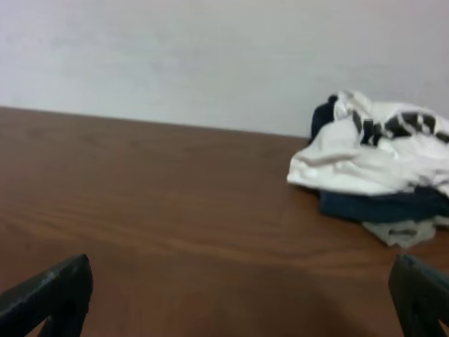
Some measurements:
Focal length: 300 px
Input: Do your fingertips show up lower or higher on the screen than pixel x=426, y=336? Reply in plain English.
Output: The fingertips are higher in the photo.
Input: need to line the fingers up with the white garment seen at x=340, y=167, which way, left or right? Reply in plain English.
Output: To reach the white garment seen at x=340, y=167, the hand has to go right.
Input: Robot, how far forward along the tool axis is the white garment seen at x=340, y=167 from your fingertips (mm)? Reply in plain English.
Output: Along where the gripper points, the separation between its tips and the white garment seen at x=340, y=167 is 290 mm.
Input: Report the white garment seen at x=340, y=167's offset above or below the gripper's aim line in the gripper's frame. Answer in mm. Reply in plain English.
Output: In gripper coordinates, the vertical correction needed to align with the white garment seen at x=340, y=167 is 93 mm down.
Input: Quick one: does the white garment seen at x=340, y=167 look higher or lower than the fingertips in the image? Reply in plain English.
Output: In the image, the white garment seen at x=340, y=167 appears higher than the fingertips.
